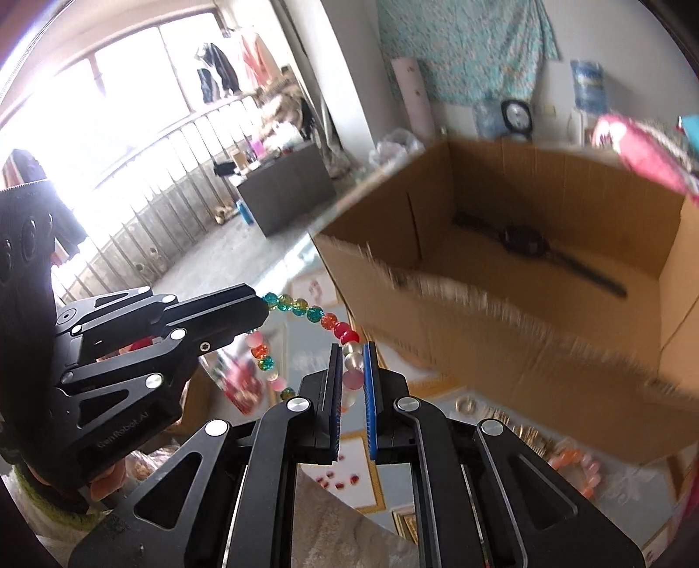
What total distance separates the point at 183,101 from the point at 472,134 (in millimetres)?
2500

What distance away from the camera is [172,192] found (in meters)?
1.835

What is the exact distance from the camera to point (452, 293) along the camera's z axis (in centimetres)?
11.0

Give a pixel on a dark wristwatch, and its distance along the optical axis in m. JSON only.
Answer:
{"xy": [524, 240], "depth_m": 0.241}

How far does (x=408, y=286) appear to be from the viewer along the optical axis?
0.132 metres

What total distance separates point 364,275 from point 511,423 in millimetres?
142

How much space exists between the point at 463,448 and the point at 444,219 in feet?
0.913

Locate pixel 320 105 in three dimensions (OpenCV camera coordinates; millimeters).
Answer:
(-252, -1321, 1616)

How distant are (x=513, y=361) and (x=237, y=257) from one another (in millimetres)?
1651

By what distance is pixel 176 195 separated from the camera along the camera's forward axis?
6.135ft

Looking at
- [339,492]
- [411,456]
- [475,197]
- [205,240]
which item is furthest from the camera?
[205,240]

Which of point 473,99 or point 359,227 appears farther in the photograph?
point 473,99

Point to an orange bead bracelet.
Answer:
(572, 466)

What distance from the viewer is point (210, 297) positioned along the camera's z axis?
4.97 inches

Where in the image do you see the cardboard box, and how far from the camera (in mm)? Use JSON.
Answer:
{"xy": [502, 350], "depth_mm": 111}

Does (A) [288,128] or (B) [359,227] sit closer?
(B) [359,227]

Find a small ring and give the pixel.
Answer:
[465,404]

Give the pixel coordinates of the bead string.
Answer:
[322,316]

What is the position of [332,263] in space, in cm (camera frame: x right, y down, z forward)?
(-1.5, -1.6, 18.1)

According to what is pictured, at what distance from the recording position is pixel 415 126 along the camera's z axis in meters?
1.753

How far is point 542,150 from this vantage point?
0.196 m

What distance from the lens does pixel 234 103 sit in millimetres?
1892
